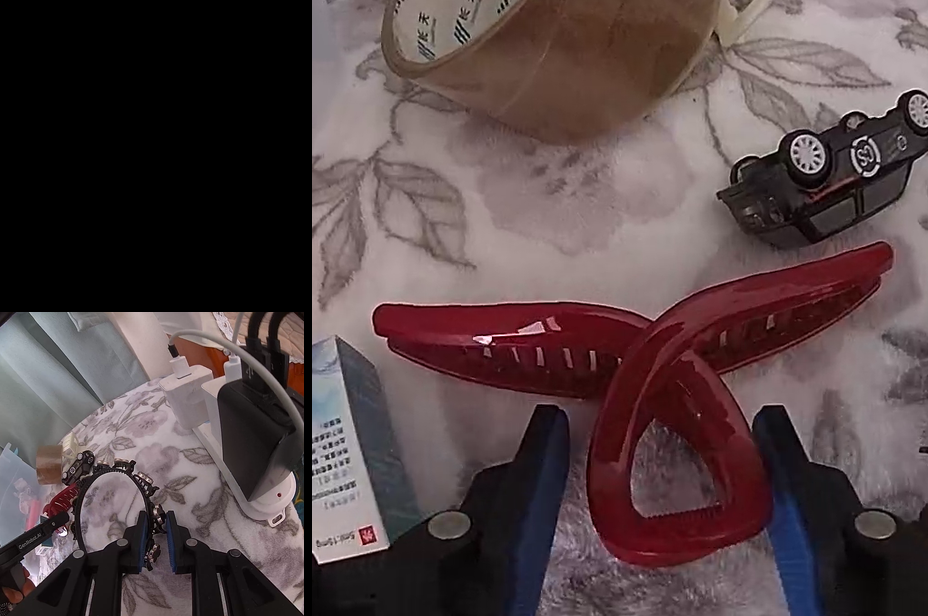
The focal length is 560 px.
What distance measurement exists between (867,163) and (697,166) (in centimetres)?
5.1

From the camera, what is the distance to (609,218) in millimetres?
154

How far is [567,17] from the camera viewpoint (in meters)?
0.108

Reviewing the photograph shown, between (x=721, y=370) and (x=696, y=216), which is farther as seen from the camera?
(x=696, y=216)

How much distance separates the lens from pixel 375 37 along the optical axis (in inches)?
7.47

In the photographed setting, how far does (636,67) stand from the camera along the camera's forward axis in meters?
0.131

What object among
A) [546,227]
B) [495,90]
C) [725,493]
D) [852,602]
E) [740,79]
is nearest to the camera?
[852,602]

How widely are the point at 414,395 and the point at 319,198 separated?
0.076 metres

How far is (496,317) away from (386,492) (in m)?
0.046

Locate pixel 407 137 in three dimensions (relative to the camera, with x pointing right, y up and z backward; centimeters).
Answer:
(-7.0, 5.4, -16.7)

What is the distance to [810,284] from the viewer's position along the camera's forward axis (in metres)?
0.115

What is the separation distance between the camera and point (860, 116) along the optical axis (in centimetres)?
16.0

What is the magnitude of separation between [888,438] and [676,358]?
64mm

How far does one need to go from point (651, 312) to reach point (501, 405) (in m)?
0.045

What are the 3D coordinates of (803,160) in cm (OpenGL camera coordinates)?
(4.3, 3.5, -12.4)

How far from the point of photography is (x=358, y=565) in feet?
0.249

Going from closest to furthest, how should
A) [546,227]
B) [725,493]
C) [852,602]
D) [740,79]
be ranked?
[852,602], [725,493], [546,227], [740,79]

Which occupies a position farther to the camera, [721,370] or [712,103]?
[712,103]

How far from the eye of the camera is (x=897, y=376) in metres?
0.134

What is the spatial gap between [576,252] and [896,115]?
0.315ft

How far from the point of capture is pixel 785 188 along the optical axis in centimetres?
12.5

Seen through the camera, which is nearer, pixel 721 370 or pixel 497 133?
pixel 721 370

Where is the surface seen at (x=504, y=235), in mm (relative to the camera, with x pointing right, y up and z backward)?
(-32, 20, -153)
